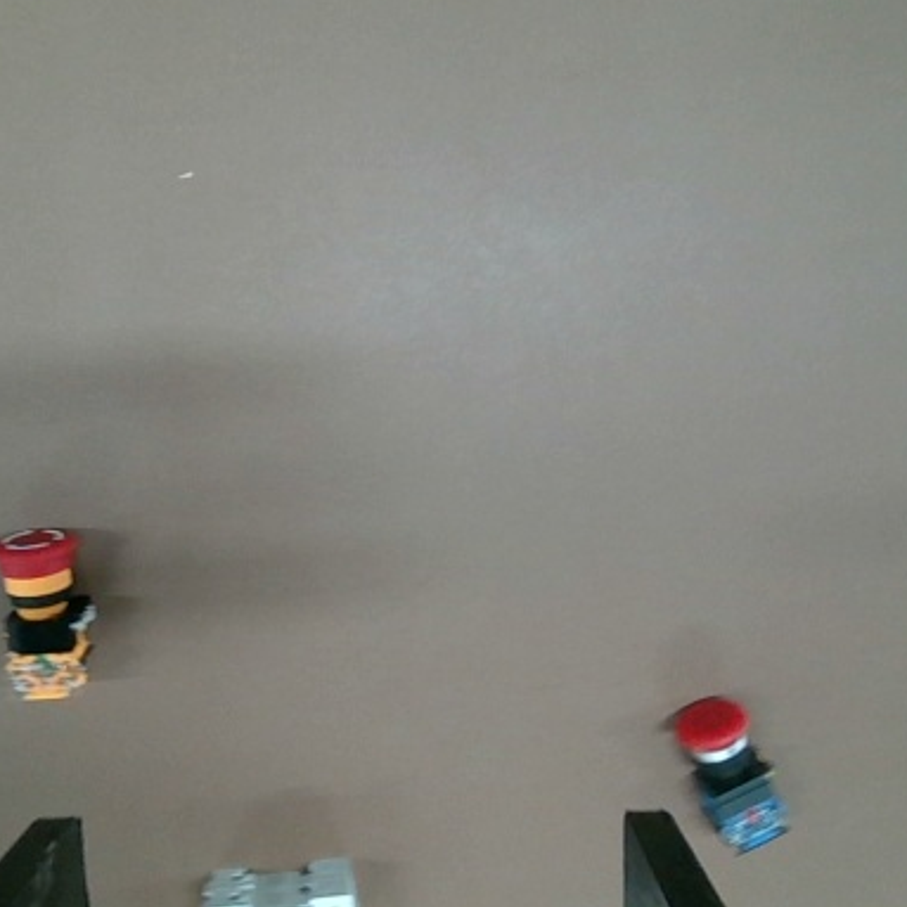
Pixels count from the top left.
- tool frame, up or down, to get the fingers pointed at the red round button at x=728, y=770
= down
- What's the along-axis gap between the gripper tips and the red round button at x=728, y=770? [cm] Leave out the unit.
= 30
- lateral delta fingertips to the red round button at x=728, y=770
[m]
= right: 0.18
